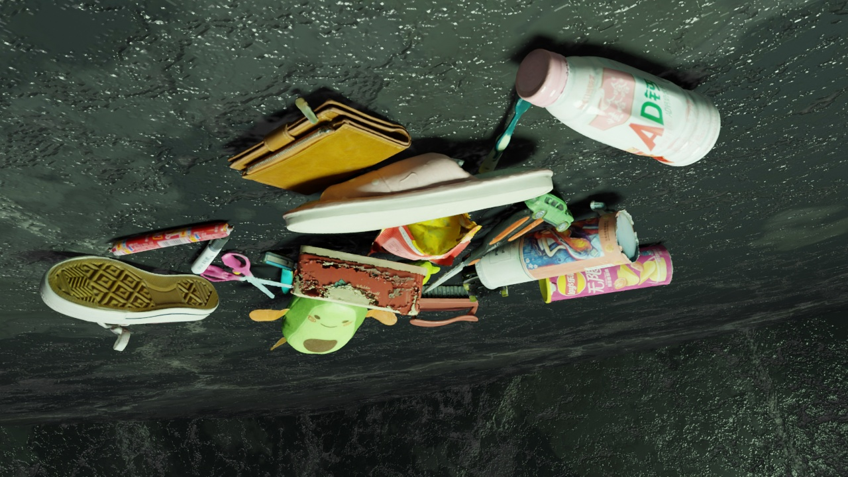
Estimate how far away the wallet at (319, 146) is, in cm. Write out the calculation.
Edges: (228, 160), (411, 139)
Actual span across the line of sight: about 16.3 cm
Apparent span = sqrt((411 - 228)^2 + (160 - 139)^2) = 184 px
Focal length: about 610 px
Depth = focal length * actual span / apparent span = 610 * 16.3 / 184 = 54.0 cm
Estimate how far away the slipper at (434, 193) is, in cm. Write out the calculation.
Edges: (285, 223), (552, 171)
Actual span across the line of sight: about 27.4 cm
Apparent span = sqrt((552 - 285)^2 + (223 - 171)^2) = 272 px
Depth = focal length * actual span / apparent span = 610 * 27.4 / 272 = 61.4 cm
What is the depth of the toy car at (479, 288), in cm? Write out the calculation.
Edges: (462, 286), (507, 286)
Actual span across the line of sight: about 7.7 cm
Apparent span = 507 - 462 = 45 px
Depth = focal length * actual span / apparent span = 610 * 7.7 / 45 = 104.4 cm
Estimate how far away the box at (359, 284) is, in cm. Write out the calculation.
Edges: (296, 269), (422, 290)
Actual span across the line of sight: about 16.9 cm
Apparent span = sqrt((422 - 296)^2 + (290 - 269)^2) = 128 px
Depth = focal length * actual span / apparent span = 610 * 16.9 / 128 = 80.5 cm
